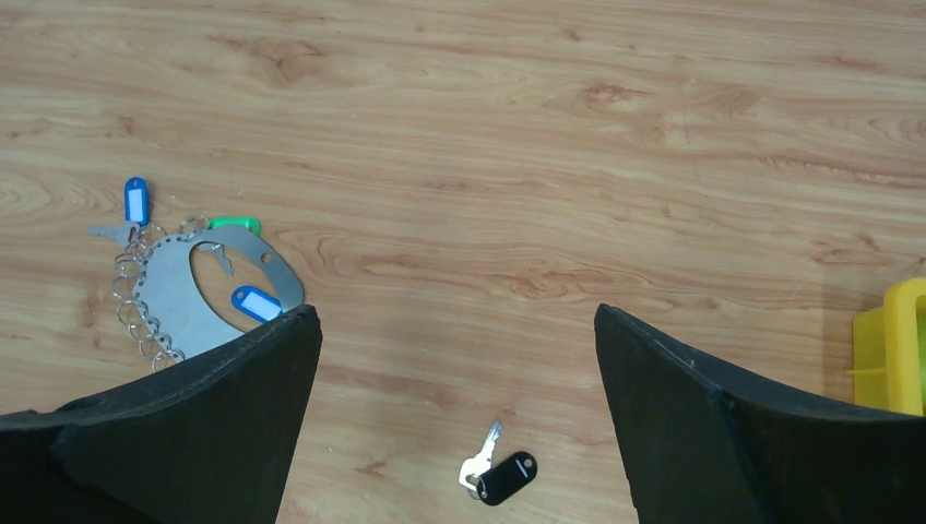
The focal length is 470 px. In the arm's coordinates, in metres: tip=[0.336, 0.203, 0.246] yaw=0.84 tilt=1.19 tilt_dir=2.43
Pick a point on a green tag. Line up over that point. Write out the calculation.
Green tag: pixel (249, 223)
Going straight down, the gripper lands at: (471, 372)
Error right in the picture ≈ -0.194 m
Error up in the picture ≈ 0.130 m
Picture right, in the arm's axes = (cos(yaw), sin(yaw)) = (cos(0.84), sin(0.84)) = (0.667, 0.745)
Picture up, in the arm's axes = (-sin(yaw), cos(yaw)) = (-0.745, 0.667)
Move = error right · picture right + error up · picture up = -0.194 · (0.667, 0.745) + 0.130 · (-0.745, 0.667) = (-0.226, -0.058) m
Goal = tip + move = (0.336, 0.203) + (-0.226, -0.058) = (0.110, 0.145) m
Length of the move = √((-0.226)² + (-0.058)²) = 0.233 m
Lined up before the move (within 0.02 m)? 0.233 ≥ 0.02, so no
